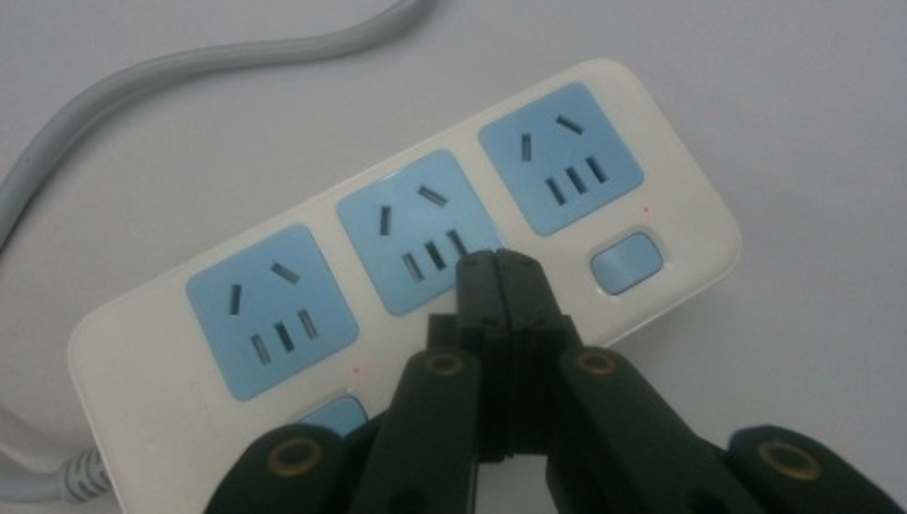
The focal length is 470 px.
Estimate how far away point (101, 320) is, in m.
0.115
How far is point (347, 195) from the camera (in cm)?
12.2
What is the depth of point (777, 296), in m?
0.148
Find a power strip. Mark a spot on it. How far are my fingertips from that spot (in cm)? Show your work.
Where the fingertips would meet: at (489, 283), depth ≈ 11.2 cm
Power strip: at (268, 337), depth ≈ 11.4 cm
Ahead = object depth − fingertip depth = 11.4 − 11.2 = 0.2 cm
Right of the fingertips ≈ -5.4 cm
Down from the fingertips ≈ 1.3 cm
Total distance = √(ahead² + right² + down²) = √(0.2² + (-5.4)² + 1.3²) = 5.6 cm
